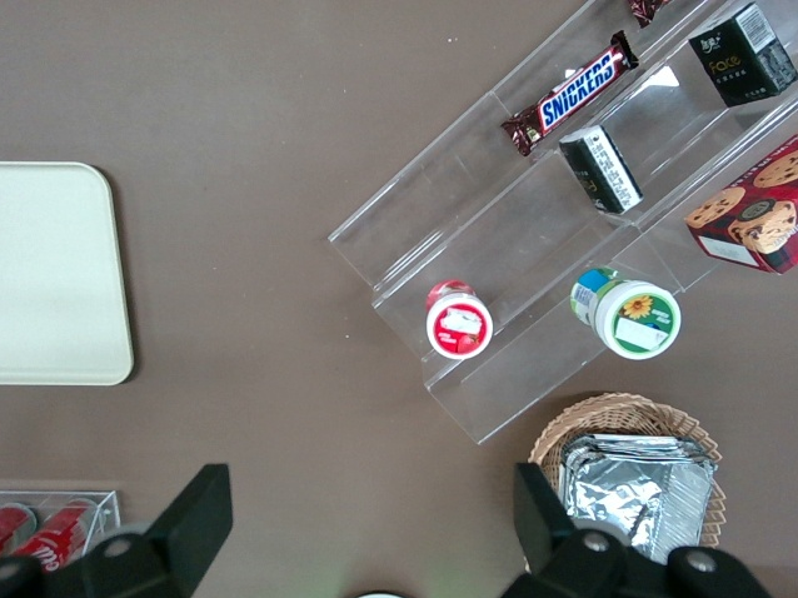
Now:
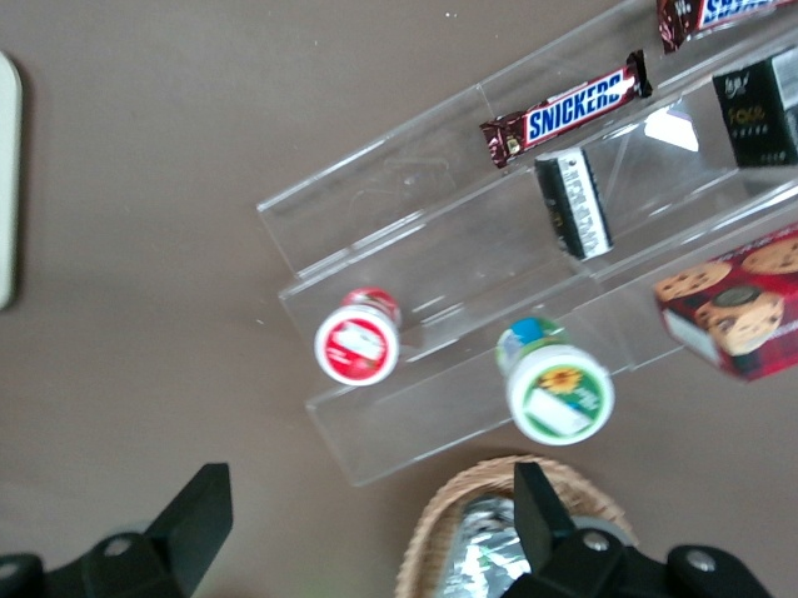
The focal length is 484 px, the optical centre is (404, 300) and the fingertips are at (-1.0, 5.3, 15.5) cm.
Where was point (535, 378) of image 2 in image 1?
[618, 310]
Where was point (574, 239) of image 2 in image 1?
[611, 198]
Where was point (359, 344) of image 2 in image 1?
[462, 324]
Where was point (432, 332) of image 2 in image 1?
[506, 305]
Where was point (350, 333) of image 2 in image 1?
[453, 317]
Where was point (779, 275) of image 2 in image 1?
[786, 184]
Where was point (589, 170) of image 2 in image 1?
[610, 140]
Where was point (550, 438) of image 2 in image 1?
[639, 354]
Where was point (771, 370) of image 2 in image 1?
[796, 261]
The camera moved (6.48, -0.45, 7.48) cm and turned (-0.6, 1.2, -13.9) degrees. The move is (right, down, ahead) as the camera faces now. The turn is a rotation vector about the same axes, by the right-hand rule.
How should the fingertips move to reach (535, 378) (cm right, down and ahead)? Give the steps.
In image 1: (618, 310)
Lens distortion: small
Corrected for the turn = (618, 310) rotated by (0.6, -1.2, 13.9) degrees = (598, 354)
Shift in x = 598 - 535 = 63 px
Pixels from centre = 598 - 404 = 194 px
Depth = (focal length * move right - pixels from centre * move ahead) / shift = (484 * 6.48 - 194 * 7.48) / 63 = (3136.32 - 1451.12) / 63 = 1685.2 / 63 = 26.7 cm
Right of the camera = (x - centre x) * depth / focal length = (535 - 404) * 26.7 / 484 = 7.2 cm
Down from the camera = (y - centre y) * depth / focal length = (378 - 300) * 26.7 / 484 = 4.3 cm
From the fingertips = (right, down, depth) - fingertips = (7.2, 4.3, 26.7) - (-1.0, 5.3, 15.5) = (8.2, -1.0, 11.2) cm
If I closed now, would that point be between the fingertips? no
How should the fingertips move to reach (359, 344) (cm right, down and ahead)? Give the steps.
In image 1: (462, 324)
Lens distortion: small
Corrected for the turn = (462, 324) rotated by (0.6, -1.2, 13.9) degrees = (445, 331)
Shift in x = 445 - 359 = 86 px
Pixels from centre = 445 - 404 = 41 px
Depth = (focal length * move right - pixels from centre * move ahead) / shift = (484 * 6.48 - 41 * 7.48) / 86 = (3136.32 - 306.68) / 86 = 2829.64 / 86 = 32.9 cm
Right of the camera = (x - centre x) * depth / focal length = (359 - 404) * 32.9 / 484 = -3.1 cm
Down from the camera = (y - centre y) * depth / focal length = (344 - 300) * 32.9 / 484 = 3.0 cm
From the fingertips = (right, down, depth) - fingertips = (-3.1, 3.0, 32.9) - (-1.0, 5.3, 15.5) = (-2.1, -2.3, 17.4) cm
If I closed now, would that point be between the fingertips? no
